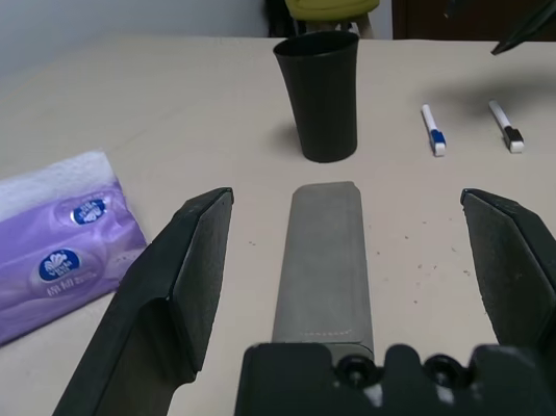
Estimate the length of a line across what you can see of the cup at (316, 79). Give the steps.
Real size ≈ 13.1 cm
Edges: (316, 32), (316, 161)
Size in the image = 161 − 32 = 129 px
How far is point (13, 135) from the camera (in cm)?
61.2
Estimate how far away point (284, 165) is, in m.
0.433
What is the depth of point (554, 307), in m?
0.076
